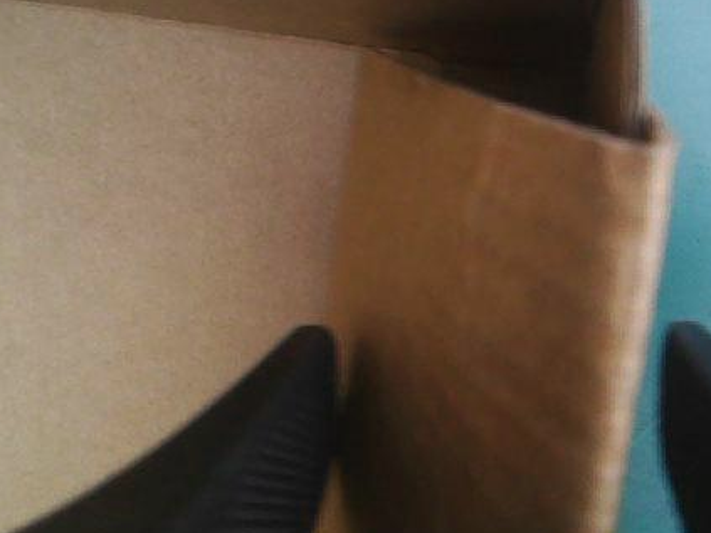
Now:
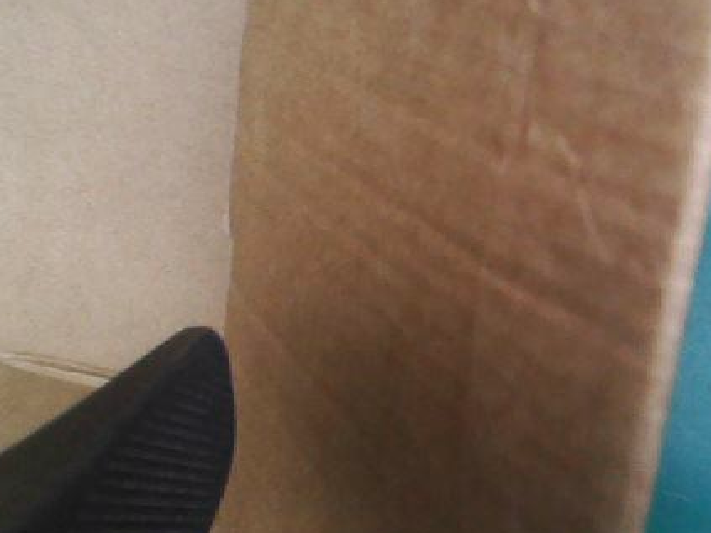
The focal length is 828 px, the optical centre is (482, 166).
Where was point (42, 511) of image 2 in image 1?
on the gripper
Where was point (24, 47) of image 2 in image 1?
out of view
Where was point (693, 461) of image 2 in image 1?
out of view
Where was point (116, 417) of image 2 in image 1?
on the gripper
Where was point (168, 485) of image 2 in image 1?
on the gripper
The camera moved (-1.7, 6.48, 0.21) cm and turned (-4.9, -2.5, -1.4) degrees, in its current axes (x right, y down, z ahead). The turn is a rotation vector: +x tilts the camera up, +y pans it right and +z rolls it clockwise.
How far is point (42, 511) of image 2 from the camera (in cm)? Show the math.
Match in image 1: it moves with the camera, so can't triangulate
Depth ≈ 7.4 cm
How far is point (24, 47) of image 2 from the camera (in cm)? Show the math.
Match in image 1: out of view, so can't triangulate
Depth ≈ 19.0 cm
